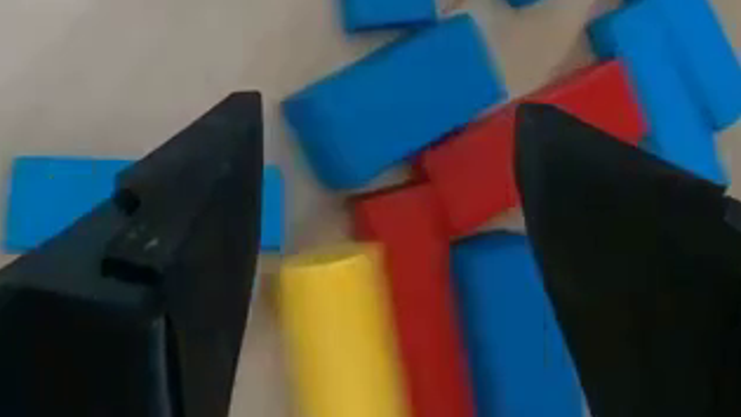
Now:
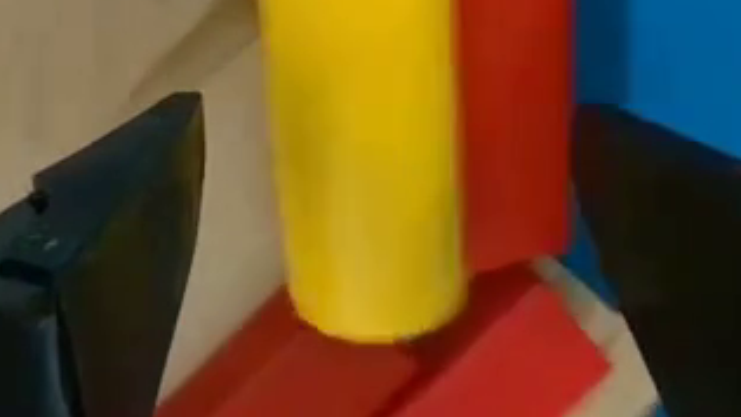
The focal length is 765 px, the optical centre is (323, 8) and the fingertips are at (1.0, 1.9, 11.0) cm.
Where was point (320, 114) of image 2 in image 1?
[320, 361]
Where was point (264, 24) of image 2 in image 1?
[282, 310]
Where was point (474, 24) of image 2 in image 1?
[399, 292]
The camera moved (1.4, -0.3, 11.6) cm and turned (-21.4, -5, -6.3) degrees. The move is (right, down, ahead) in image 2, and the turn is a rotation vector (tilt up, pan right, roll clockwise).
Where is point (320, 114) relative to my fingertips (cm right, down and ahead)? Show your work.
Same point in image 1: (320, 361)
Lens distortion: too large to triangulate
Depth by eye ≈ 11.2 cm
Right of the camera = (x − centre x) × depth / focal length = (320 − 323) × 11.2 / 765 = 0.0 cm
Down from the camera = (y − centre y) × depth / focal length = (114 − 8) × 11.2 / 765 = 1.6 cm
Offset = (right, down, depth) − fingertips = (0.0, 1.6, 11.2) − (1.0, 1.9, 11.0) = (-1.0, -0.3, 0.2) cm
Between the fingers? yes
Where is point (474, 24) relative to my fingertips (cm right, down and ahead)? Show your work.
Same point in image 1: (399, 292)
Lens distortion: small
With the camera's turn undone = (399, 292) rotated by (21.4, 5, 6.3) degrees = (446, 6)
Parallax in x = 446 − 474 = -28 px
Pixels from centre = 446 − 323 = 123 px
Depth = (focal length × move right − pixels from centre × move ahead) / parallax = (765 × 1.4 − 123 × 11.6) / (-28) = (1071 − 1426.8) / (-28) = -355.8 / (-28) = 12.7 cm
Right of the camera = (x − centre x) × depth / focal length = (474 − 323) × 12.7 / 765 = 2.5 cm
Down from the camera = (y − centre y) × depth / focal length = (24 − 8) × 12.7 / 765 = 0.3 cm
Offset = (right, down, depth) − fingertips = (2.5, 0.3, 12.7) − (1.0, 1.9, 11.0) = (1.5, -1.6, 1.7) cm
Between the fingers? no
